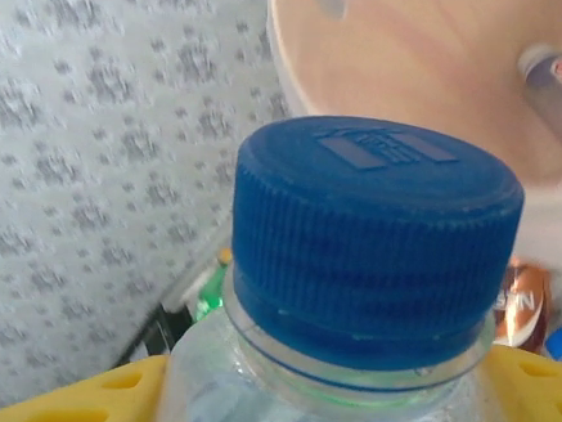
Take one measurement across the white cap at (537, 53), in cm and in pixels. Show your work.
Real size ≈ 3.1 cm
Edge pixels: (518, 69), (549, 45)
Size in the image = √((549 − 518)² + (69 − 45)²) = 39 px
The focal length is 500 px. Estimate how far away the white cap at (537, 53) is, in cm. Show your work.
Distance from the camera = focal length × real size ÷ size in the image = 500 × 3.1 ÷ 39 = 39.7 cm
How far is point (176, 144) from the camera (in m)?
0.58
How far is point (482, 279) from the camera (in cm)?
7.2
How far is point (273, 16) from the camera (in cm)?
23.2
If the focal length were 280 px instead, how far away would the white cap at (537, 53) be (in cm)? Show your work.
Distance from the camera = focal length × real size ÷ size in the image = 280 × 3.1 ÷ 39 = 22.3 cm
